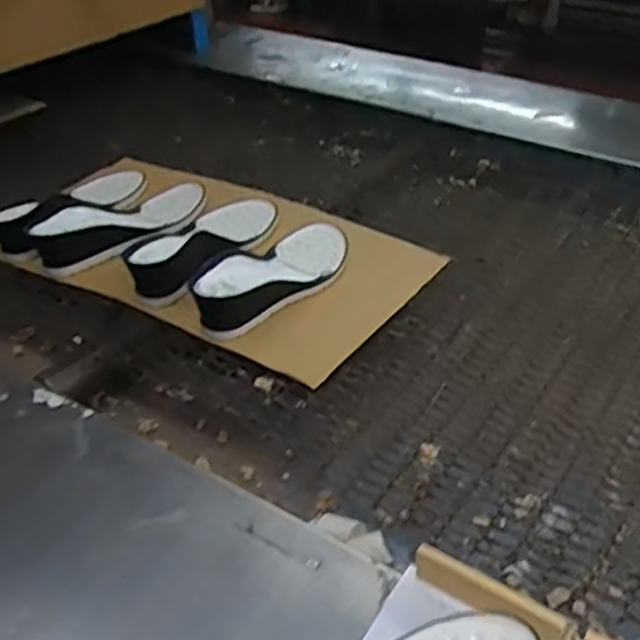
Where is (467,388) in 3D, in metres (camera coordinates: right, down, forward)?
(0.150, 0.069, 0.693)

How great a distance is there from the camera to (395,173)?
1.065 metres

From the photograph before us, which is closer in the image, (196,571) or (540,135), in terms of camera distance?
(196,571)

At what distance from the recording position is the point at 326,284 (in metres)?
0.810

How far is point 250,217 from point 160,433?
0.319 m

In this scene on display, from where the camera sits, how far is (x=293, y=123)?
50.09 inches

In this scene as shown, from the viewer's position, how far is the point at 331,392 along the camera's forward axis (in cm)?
68.8

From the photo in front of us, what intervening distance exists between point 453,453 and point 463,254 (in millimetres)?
347

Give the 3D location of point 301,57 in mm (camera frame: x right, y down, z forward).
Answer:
(-30, -508, 1446)

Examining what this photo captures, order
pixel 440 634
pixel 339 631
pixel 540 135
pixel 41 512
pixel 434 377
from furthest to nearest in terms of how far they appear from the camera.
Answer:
pixel 540 135
pixel 434 377
pixel 41 512
pixel 339 631
pixel 440 634

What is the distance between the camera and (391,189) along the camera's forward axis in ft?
3.391

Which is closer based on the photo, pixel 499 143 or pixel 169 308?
pixel 169 308

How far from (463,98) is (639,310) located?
622 mm

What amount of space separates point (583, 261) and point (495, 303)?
0.141 meters

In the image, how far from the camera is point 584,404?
664 mm

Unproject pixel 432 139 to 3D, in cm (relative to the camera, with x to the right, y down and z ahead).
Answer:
(18.3, -28.8, 114.8)

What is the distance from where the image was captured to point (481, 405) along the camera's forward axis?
668 mm

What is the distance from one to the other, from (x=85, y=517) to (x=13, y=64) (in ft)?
2.833

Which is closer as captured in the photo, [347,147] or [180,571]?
[180,571]

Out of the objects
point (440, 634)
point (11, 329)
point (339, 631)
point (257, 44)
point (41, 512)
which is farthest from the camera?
point (257, 44)

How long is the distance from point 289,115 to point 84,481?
0.890 meters

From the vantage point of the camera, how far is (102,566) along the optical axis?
0.517 m

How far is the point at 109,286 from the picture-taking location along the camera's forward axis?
3.020ft
